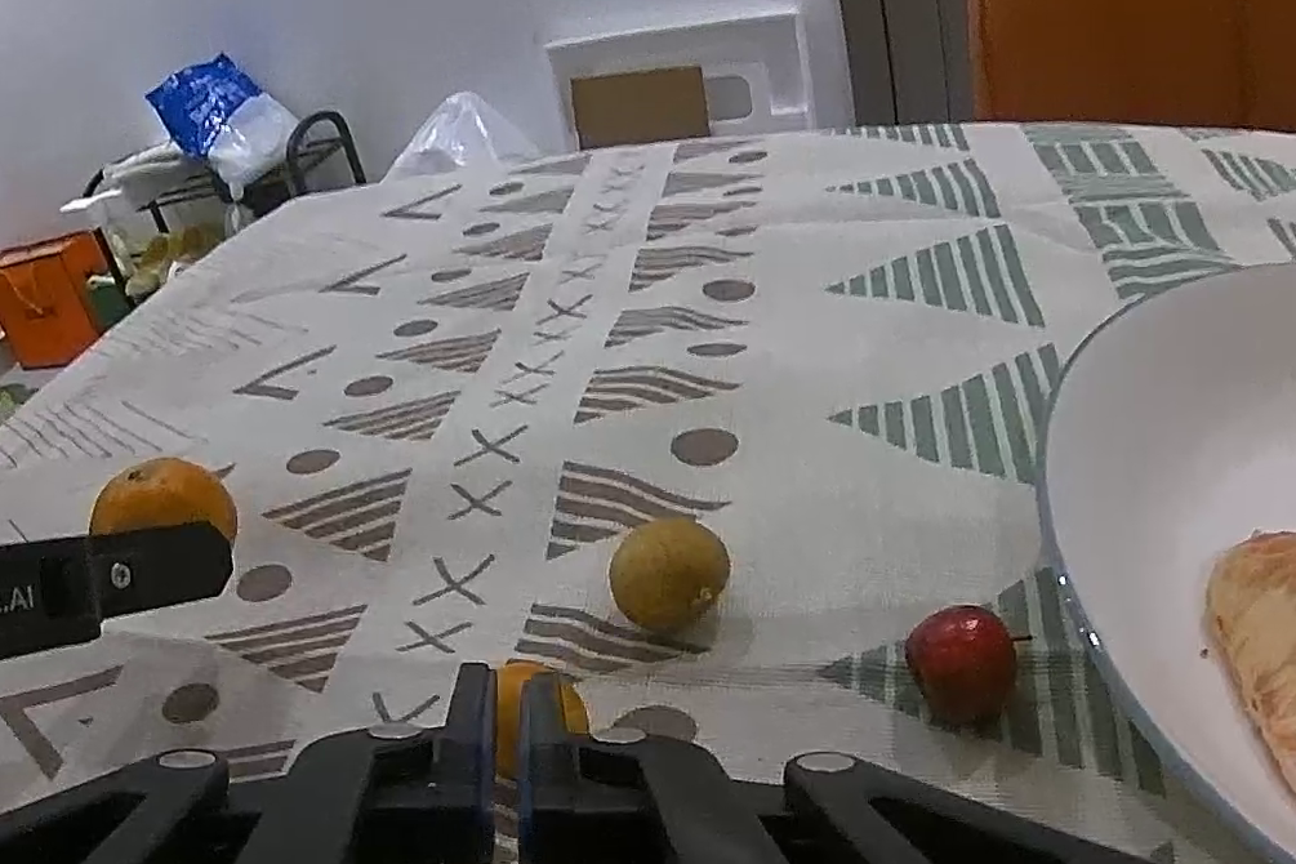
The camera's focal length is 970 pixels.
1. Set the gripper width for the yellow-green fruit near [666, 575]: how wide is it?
Probably around 2.7 centimetres.
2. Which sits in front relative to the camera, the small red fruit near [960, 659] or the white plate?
The small red fruit is nearer.
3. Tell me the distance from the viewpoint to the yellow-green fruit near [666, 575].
That's 21.4 centimetres.
